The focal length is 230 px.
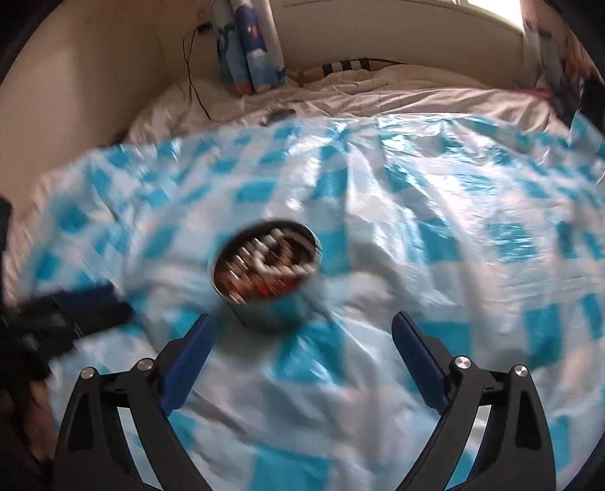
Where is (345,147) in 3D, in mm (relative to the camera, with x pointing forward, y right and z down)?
(359, 71, -178)

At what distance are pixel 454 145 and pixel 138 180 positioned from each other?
67.1 cm

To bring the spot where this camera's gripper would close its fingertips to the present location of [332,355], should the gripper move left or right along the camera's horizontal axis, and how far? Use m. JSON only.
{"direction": "right", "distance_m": 0.020}

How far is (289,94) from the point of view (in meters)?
0.635

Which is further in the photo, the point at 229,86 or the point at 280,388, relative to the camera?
the point at 229,86

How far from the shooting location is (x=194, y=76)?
603 mm

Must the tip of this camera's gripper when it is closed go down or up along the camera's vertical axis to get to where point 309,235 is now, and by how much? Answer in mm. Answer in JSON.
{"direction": "up", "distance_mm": 53}

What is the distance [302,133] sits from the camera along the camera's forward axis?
17.68 inches

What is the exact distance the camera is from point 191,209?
1.022 feet

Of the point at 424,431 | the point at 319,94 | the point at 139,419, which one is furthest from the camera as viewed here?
the point at 319,94

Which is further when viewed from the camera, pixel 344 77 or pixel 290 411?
pixel 344 77

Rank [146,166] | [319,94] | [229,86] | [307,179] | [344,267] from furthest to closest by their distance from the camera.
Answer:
[229,86] → [319,94] → [146,166] → [307,179] → [344,267]

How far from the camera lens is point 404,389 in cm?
13.6

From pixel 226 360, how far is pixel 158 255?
0.571ft

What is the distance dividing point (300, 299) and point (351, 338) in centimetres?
5.0

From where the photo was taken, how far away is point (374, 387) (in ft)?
0.436

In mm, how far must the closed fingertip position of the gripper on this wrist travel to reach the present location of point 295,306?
47

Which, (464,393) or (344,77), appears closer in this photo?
(464,393)

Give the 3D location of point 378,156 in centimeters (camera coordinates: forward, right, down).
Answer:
(31.3, 11.2, -14.4)

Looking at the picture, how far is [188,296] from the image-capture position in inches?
8.72

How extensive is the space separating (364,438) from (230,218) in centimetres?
28.3

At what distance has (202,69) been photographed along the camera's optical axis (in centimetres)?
63.3

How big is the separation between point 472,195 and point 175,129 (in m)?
0.791

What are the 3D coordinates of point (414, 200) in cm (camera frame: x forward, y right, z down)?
(23.9, 12.6, -6.0)

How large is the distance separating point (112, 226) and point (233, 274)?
364 mm

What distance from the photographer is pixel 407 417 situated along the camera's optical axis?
0.119 metres

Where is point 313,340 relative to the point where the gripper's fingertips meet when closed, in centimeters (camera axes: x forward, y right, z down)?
(4.7, 0.7, 3.3)
